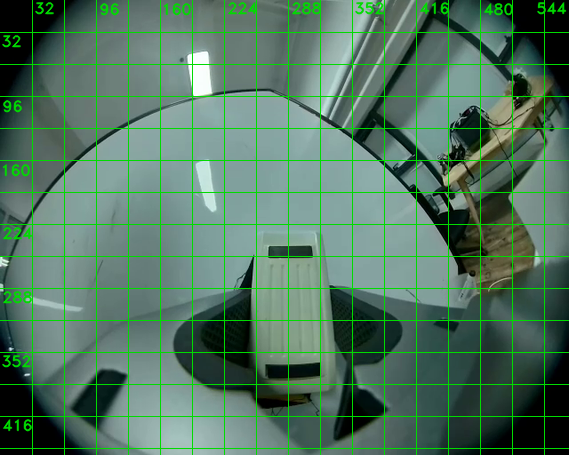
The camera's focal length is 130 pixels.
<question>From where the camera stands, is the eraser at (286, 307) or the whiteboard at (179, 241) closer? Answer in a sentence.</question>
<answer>The eraser is the nearer one.</answer>
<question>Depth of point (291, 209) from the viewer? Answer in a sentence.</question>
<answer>Its depth is about 15.2 cm.</answer>
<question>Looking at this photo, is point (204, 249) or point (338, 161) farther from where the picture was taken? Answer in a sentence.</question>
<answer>Point (338, 161) is further.</answer>
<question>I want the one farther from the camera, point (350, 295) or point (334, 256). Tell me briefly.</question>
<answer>point (334, 256)</answer>
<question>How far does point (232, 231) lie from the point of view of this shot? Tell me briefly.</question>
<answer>Around 12.4 cm.</answer>
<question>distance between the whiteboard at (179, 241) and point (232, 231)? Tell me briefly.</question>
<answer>Straight line: 5.3 cm.</answer>
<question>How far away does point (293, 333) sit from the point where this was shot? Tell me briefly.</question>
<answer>Maybe 6.6 cm.</answer>
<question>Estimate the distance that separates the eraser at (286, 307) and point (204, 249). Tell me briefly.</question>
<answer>Somewhere around 8.8 cm.</answer>
